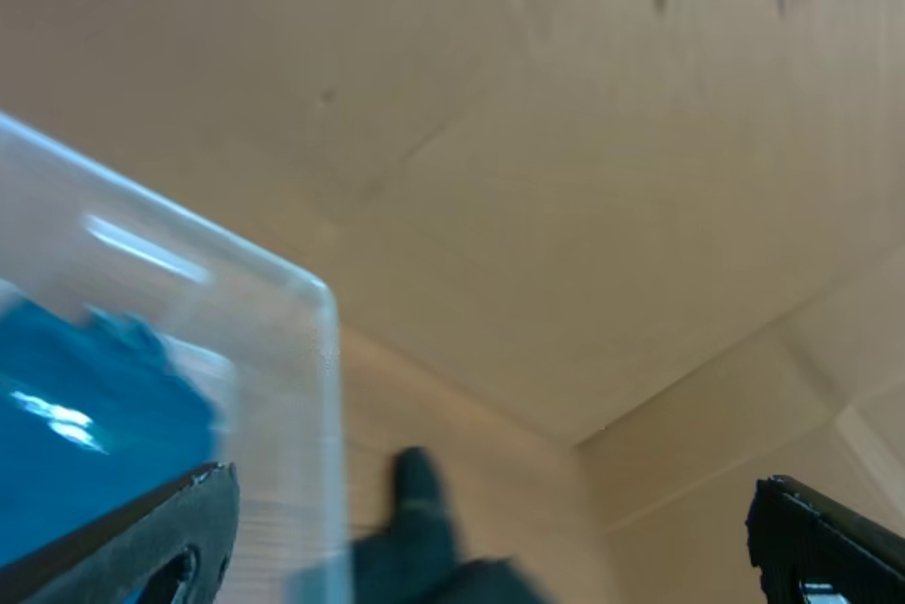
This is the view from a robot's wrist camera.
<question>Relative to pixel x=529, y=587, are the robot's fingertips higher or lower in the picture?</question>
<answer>In the picture, the robot's fingertips appear higher than pixel x=529, y=587.</answer>
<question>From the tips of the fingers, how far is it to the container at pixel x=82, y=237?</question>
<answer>Around 0.409 meters to the container at pixel x=82, y=237.</answer>
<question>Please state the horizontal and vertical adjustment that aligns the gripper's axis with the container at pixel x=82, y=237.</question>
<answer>You'd move 0.289 meters left and 0.052 meters down.</answer>
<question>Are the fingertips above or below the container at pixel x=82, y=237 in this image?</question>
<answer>In the image, the fingertips are below the container at pixel x=82, y=237.</answer>
